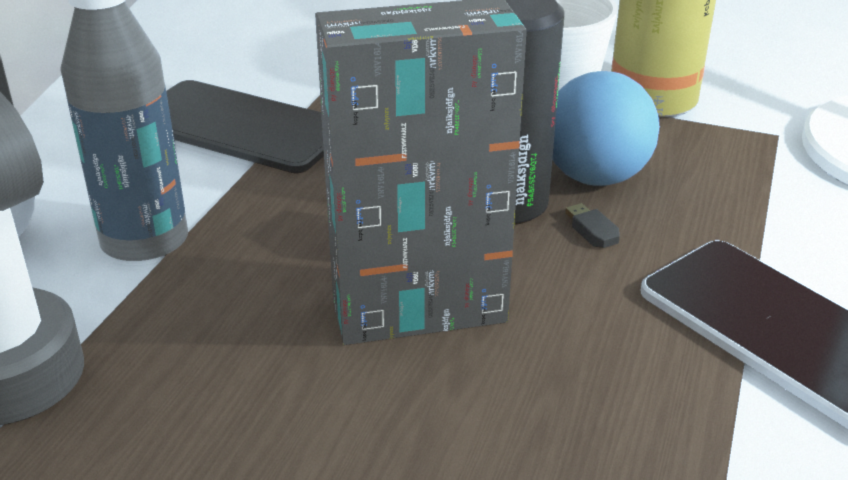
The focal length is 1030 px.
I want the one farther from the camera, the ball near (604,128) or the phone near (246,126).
Checking the ball near (604,128) against the phone near (246,126), the farther from the camera turns out to be the phone.

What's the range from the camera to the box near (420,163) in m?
Seen from the camera, the box near (420,163) lies at a depth of 0.484 m.

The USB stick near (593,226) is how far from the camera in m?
From the viewpoint of this photo, the USB stick near (593,226) is 0.614 m away.

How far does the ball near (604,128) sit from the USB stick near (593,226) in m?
Going straight from the USB stick near (593,226) to the ball near (604,128) covers 0.060 m.

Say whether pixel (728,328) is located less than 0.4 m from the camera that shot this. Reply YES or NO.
NO

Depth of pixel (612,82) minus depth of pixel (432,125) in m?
The distance from the camera to pixel (612,82) exceeds that to pixel (432,125) by 0.156 m.

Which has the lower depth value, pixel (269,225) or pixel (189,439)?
Between pixel (189,439) and pixel (269,225), the nearer to the camera turns out to be pixel (189,439).

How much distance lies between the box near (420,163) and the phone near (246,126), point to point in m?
The estimated distance from the phone near (246,126) to the box near (420,163) is 0.265 m.

